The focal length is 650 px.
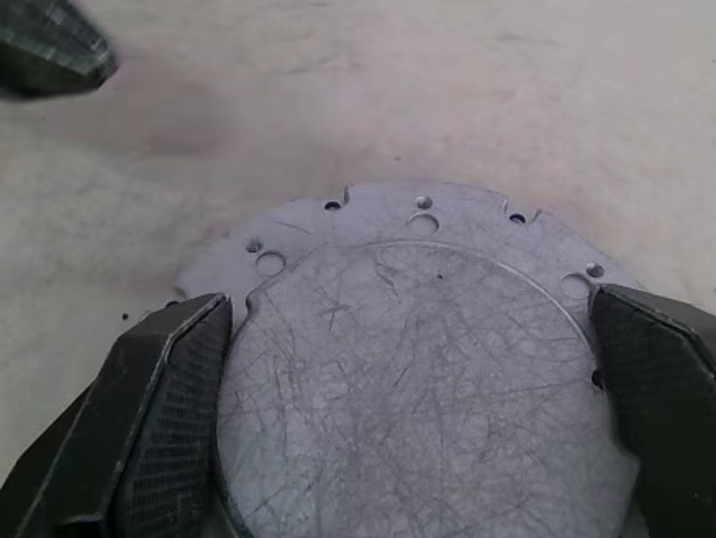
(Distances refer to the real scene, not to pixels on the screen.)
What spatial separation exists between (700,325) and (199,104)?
0.457 ft

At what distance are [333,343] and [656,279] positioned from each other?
0.282ft

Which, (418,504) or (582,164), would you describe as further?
(582,164)

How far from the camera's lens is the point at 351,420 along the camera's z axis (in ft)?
0.29

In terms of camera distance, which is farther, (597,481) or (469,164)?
(469,164)

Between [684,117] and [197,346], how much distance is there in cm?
14.9

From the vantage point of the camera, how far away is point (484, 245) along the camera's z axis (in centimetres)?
11.0

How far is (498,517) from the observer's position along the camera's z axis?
0.272ft

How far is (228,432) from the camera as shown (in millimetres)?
89

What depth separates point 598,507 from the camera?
0.08m

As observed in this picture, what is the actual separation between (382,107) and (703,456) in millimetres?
128

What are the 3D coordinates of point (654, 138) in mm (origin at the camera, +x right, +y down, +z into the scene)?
(78, -34, 170)

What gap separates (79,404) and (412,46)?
0.493ft

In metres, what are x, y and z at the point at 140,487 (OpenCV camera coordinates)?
(-0.021, 0.021, 0.063)

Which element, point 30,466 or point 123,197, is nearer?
point 30,466

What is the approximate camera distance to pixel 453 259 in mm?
105

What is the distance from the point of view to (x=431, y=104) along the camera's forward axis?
0.18m

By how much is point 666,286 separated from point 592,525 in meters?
0.08

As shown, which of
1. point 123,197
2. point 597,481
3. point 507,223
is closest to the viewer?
point 597,481

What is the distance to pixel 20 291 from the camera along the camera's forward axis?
0.14 meters

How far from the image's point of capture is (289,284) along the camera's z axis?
0.10 metres

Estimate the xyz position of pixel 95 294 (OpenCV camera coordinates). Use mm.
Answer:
(-57, 6, 141)

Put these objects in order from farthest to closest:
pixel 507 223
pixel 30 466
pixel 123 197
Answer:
1. pixel 123 197
2. pixel 507 223
3. pixel 30 466
